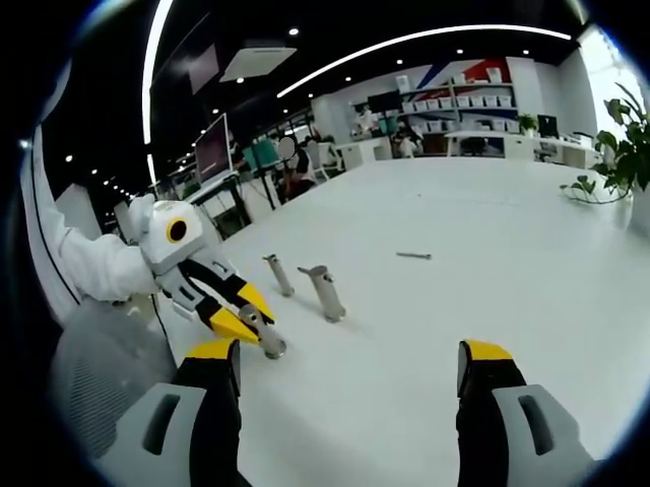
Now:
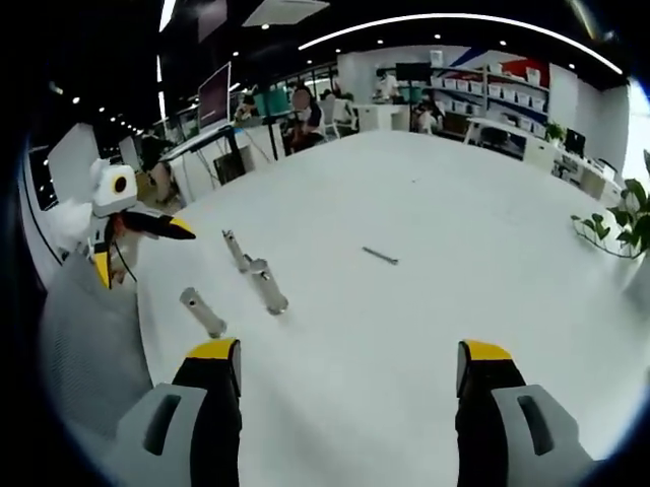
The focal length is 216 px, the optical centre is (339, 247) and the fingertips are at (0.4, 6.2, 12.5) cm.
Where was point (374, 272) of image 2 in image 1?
[413, 270]
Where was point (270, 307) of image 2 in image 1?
[329, 316]
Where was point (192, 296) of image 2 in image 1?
[253, 311]
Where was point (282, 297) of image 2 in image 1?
[340, 305]
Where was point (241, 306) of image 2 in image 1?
[295, 322]
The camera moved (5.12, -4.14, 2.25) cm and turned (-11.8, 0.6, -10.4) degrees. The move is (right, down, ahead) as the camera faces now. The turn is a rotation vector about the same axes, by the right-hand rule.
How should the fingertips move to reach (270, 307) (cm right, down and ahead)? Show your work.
Same point in image 1: (329, 316)
Lens distortion: too large to triangulate
Estimated depth: about 21.7 cm
Right of the camera: about -7.4 cm
Down from the camera: about 6.5 cm
From the fingertips = (right, down, depth) - fingertips = (-7.4, 6.5, 21.7) - (0.4, 6.2, 12.5) = (-7.8, 0.3, 9.2) cm
Between the fingers? no
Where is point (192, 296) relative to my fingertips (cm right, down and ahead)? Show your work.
Same point in image 1: (253, 311)
Lens distortion: too large to triangulate
Estimated depth: about 16.3 cm
Right of the camera: about -13.7 cm
Down from the camera: about 4.6 cm
From the fingertips = (right, down, depth) - fingertips = (-13.7, 4.6, 16.3) - (0.4, 6.2, 12.5) = (-14.1, -1.6, 3.8) cm
Between the fingers? no
